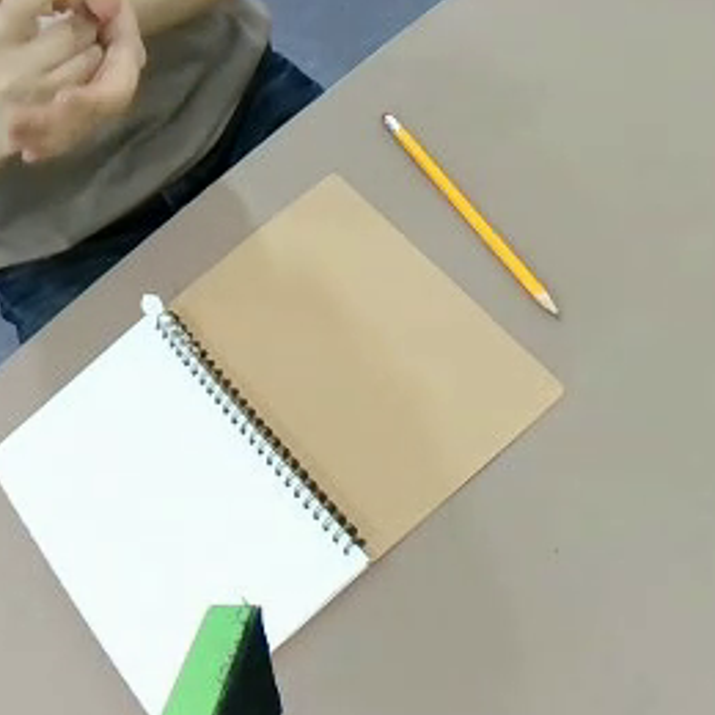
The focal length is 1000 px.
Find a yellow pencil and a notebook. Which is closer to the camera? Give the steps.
Yellow pencil: pixel (408, 141), depth ≈ 61.5 cm
Notebook: pixel (273, 427), depth ≈ 54.5 cm
Depths: 54.5 < 61.5
Answer: notebook
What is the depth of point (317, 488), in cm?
52.3
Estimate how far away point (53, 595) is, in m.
0.52
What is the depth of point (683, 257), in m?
0.55
